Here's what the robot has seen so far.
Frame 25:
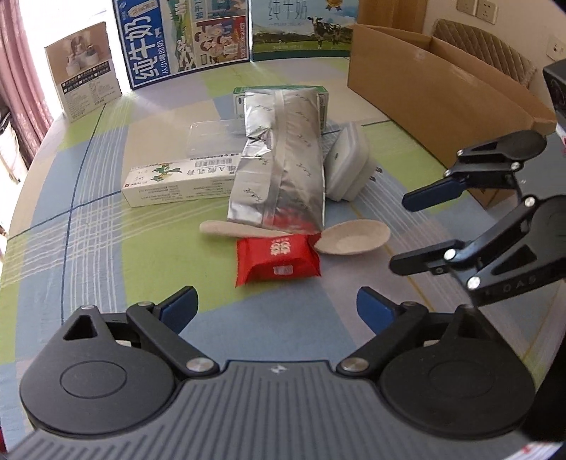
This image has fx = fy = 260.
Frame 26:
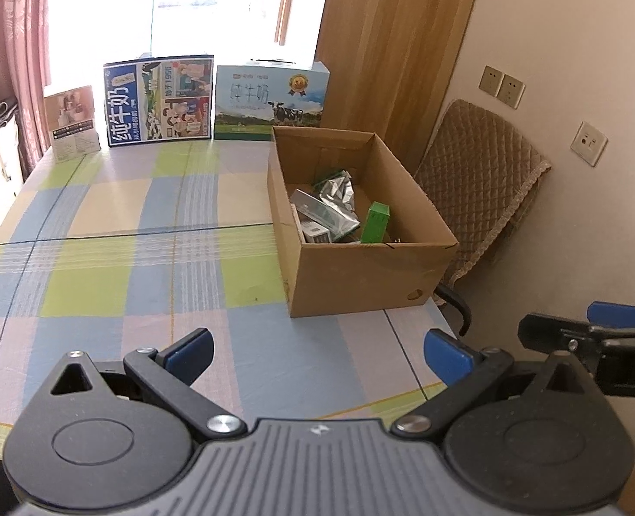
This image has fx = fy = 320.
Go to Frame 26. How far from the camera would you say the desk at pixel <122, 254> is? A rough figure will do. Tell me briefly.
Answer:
The desk at pixel <122, 254> sits 444 millimeters from the camera.
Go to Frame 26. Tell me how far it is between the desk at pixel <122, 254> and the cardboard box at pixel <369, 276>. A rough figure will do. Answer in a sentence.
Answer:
The Euclidean distance from the desk at pixel <122, 254> to the cardboard box at pixel <369, 276> measures 374 millimeters.
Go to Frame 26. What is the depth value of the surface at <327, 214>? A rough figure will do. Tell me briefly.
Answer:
The surface at <327, 214> is at a depth of 522 millimeters.
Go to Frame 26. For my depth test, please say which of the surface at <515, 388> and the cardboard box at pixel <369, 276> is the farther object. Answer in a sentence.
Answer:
From the camera's viewpoint, the farther of the surface at <515, 388> and the cardboard box at pixel <369, 276> is the cardboard box at pixel <369, 276>.
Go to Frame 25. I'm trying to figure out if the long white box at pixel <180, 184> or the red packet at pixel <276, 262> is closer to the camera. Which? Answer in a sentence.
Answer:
From the camera's viewpoint, the closer of the long white box at pixel <180, 184> and the red packet at pixel <276, 262> is the red packet.
